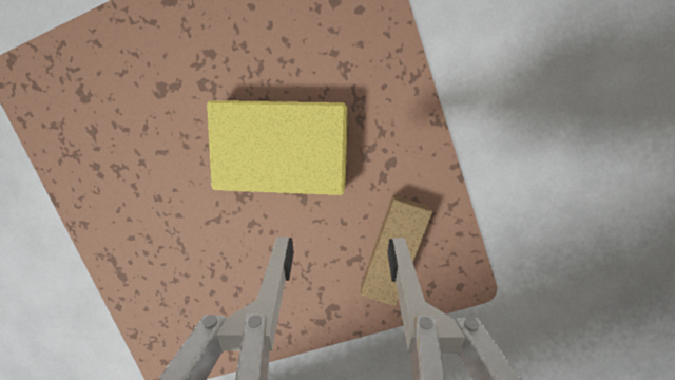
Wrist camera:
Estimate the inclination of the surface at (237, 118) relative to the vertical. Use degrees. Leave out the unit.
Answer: 90
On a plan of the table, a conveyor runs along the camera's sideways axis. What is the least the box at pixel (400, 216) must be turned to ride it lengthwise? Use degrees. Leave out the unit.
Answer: 73
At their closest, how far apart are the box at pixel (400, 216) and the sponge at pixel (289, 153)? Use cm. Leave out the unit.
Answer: 3.7
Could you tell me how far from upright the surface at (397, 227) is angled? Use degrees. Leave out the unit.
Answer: 90
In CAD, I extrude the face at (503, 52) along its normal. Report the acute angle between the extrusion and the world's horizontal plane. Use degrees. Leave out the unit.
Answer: 90
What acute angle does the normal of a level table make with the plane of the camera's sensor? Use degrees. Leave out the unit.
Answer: 78
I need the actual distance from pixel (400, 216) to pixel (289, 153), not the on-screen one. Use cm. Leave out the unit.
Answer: 9.3
